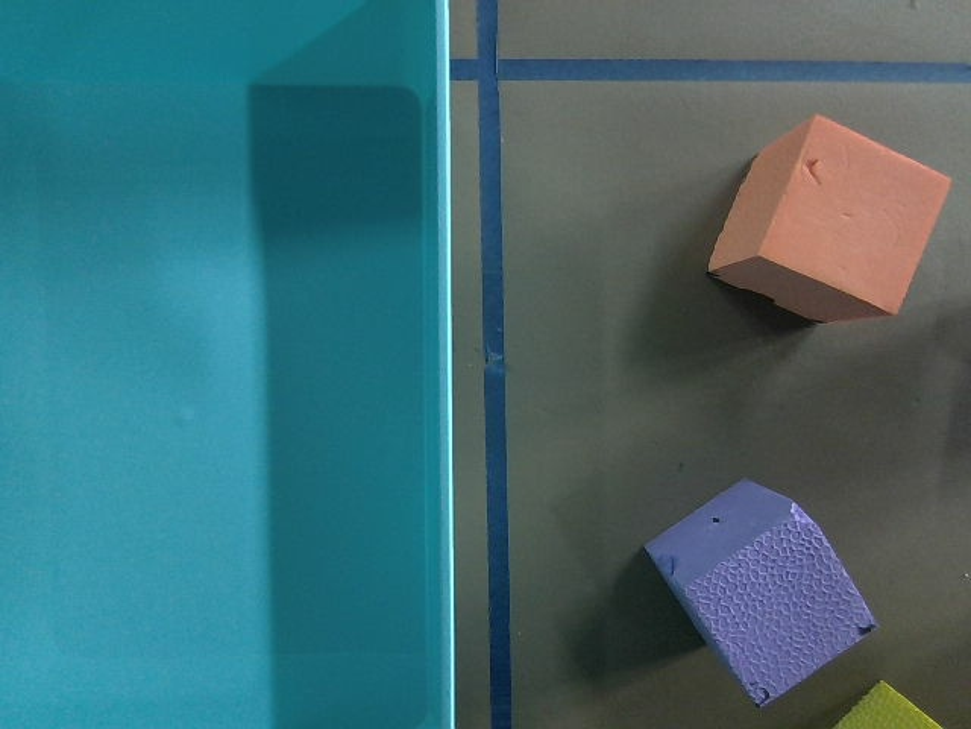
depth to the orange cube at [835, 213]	28.0 cm.
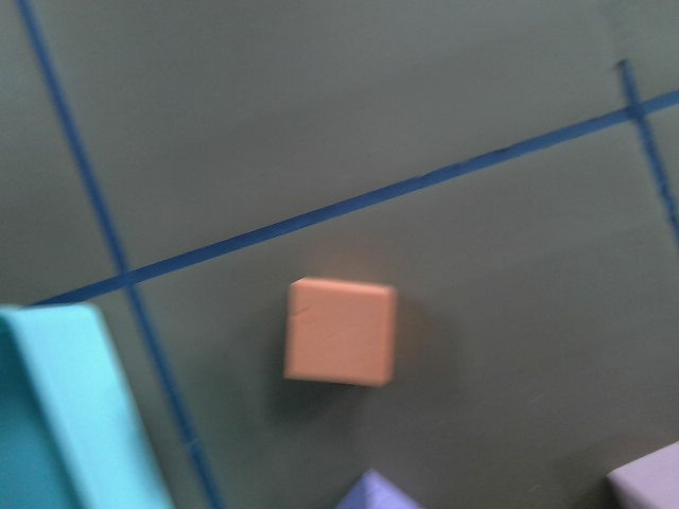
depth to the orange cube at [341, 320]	31.0 cm.
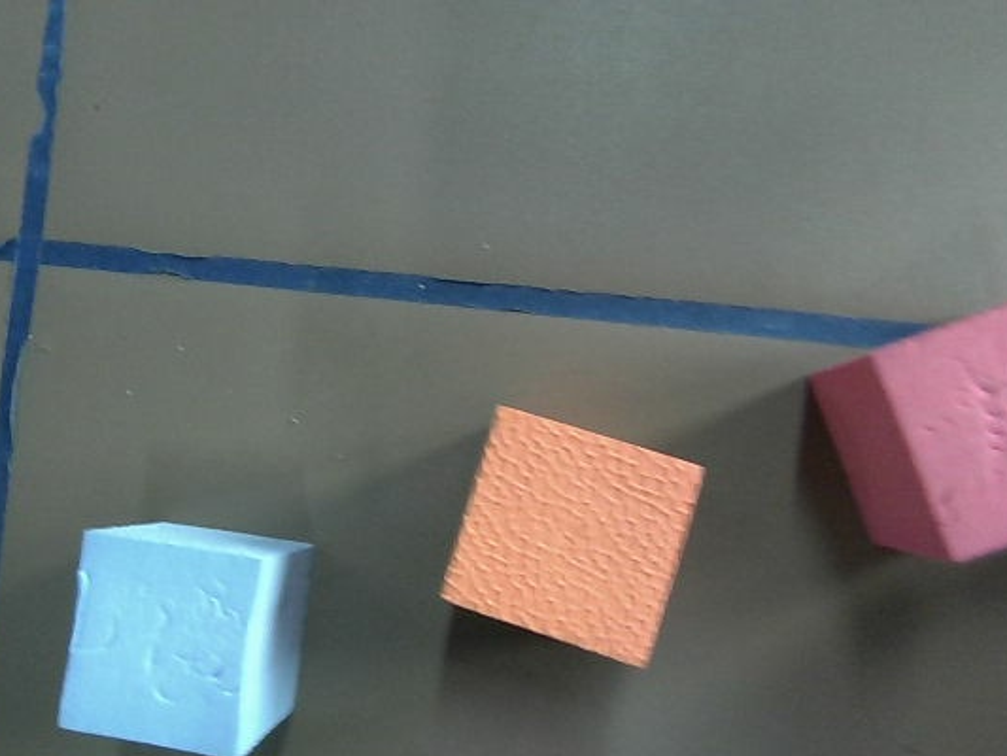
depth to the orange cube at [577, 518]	25.0 cm.
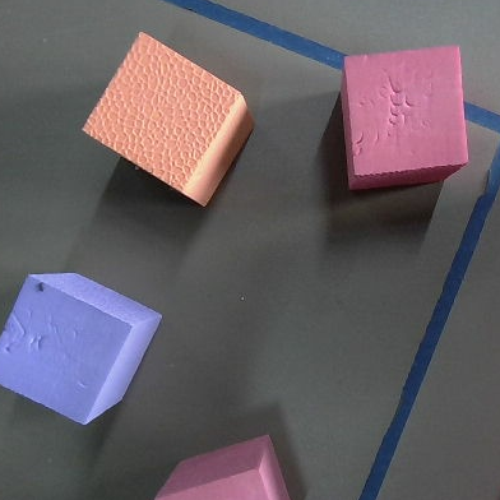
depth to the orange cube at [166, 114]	30.2 cm.
